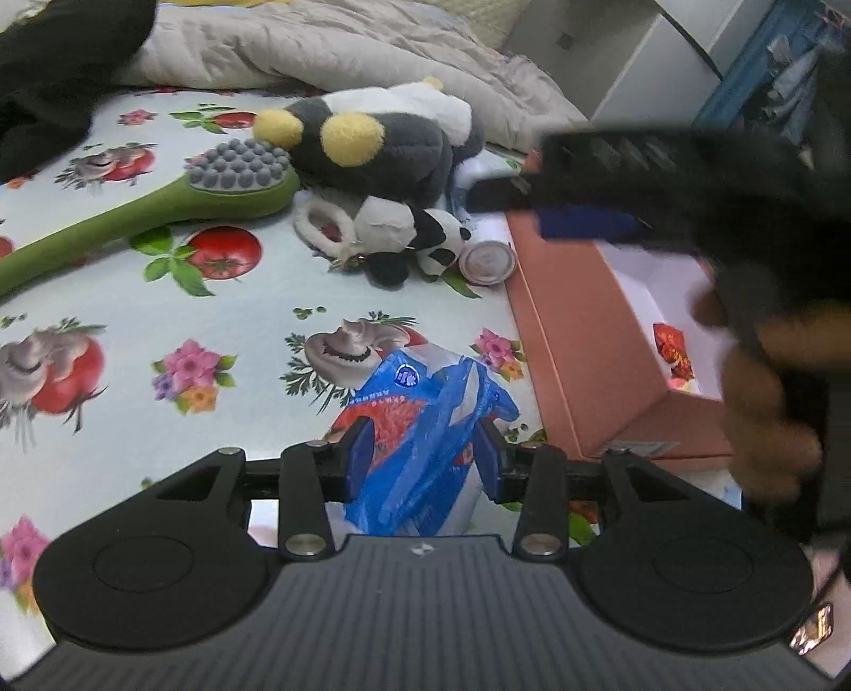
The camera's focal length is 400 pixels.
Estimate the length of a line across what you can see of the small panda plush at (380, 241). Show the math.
Physical size ≈ 15.5 cm
Edge pixels: (294, 225), (458, 257)
Apparent size = sqrt((458 - 294)^2 + (257 - 225)^2) = 167 px
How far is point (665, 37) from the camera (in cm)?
125.7
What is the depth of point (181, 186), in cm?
28.0
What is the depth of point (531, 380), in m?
0.344
